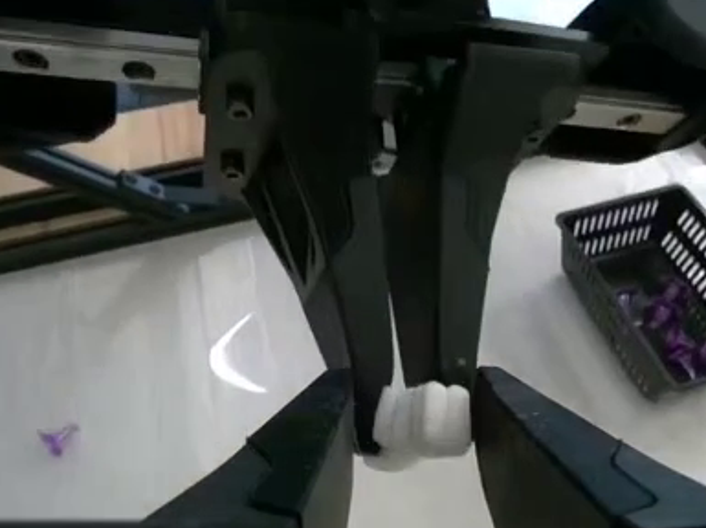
### Which way, closer to the camera or farther from it, must the black basket @ (677, 292) be carried to arrive at the white trinket?
closer

### Going by the photo, to move the white trinket to where the black basket @ (677, 292) is, would you go right or left?
right

### Picture-wise, is the black basket @ (677, 292) up or down from the white trinket?
up

